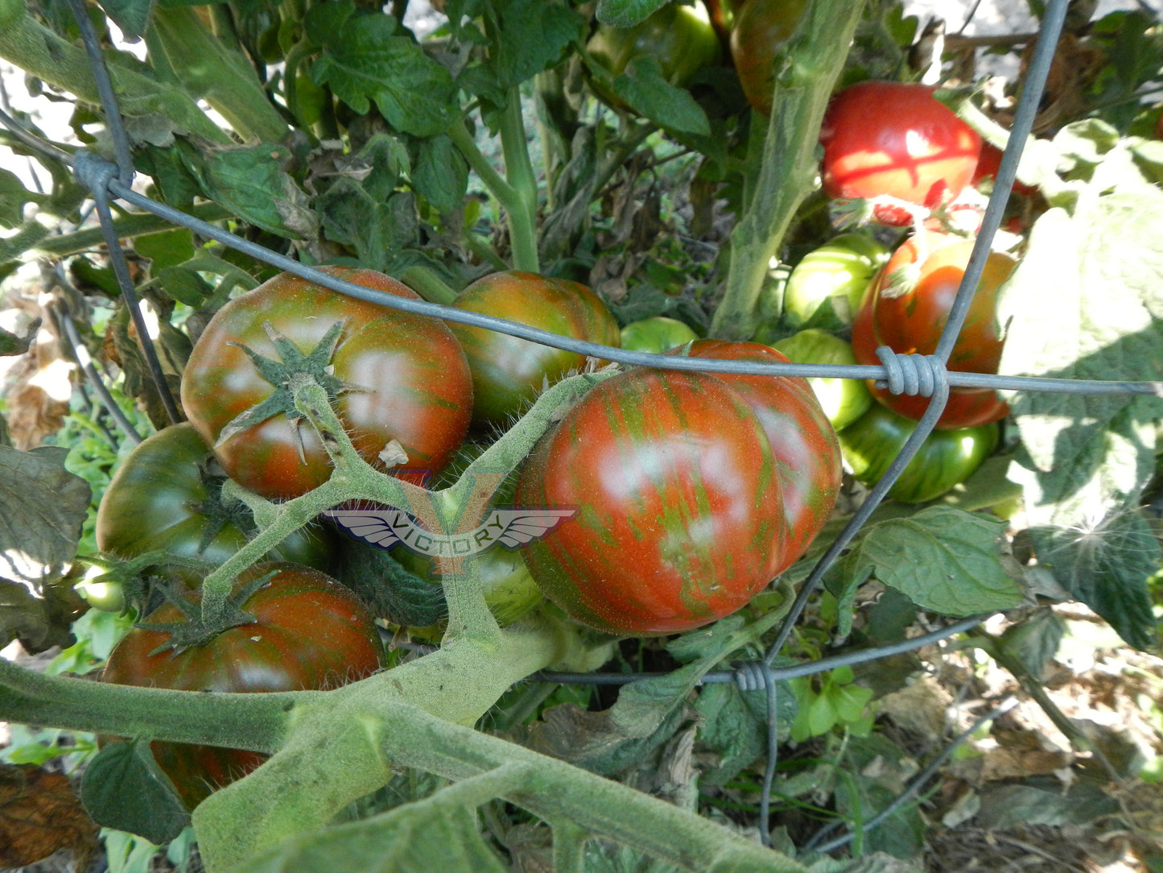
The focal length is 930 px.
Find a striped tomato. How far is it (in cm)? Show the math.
Pixel: (251, 661)
Opposite edges: (151, 745), (356, 601)
Size in the image = √((356 − 151)² + (745 − 601)²) = 251 px
Real size ≈ 6.7 cm
Depth = focal length × real size ÷ size in the image = 930 × 6.7 ÷ 251 = 24.8 cm
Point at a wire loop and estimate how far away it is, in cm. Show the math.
Pixel: (911, 373)
Opposite edges: (876, 355), (948, 381)
Size in the image = √((948 − 876)² + (381 − 355)²) = 77 px
Real size ≈ 1.9 cm
Depth = focal length × real size ÷ size in the image = 930 × 1.9 ÷ 77 = 22.9 cm
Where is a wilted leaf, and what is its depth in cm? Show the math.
Pixel: (938, 560)
Opposite edges: (854, 546), (1016, 585)
Size in the image = √((1016 − 854)² + (585 − 546)²) = 167 px
Real size ≈ 5.3 cm
Depth = focal length × real size ÷ size in the image = 930 × 5.3 ÷ 167 = 29.5 cm
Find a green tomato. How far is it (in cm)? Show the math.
Pixel: (927, 462)
Opposite edges: (840, 446), (992, 453)
Size in the image = √((992 − 840)² + (453 − 446)²) = 152 px
Real size ≈ 6.1 cm
Depth = focal length × real size ÷ size in the image = 930 × 6.1 ÷ 152 = 37.3 cm
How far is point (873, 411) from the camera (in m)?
0.37
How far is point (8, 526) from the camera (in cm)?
26.8
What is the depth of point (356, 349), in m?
0.25
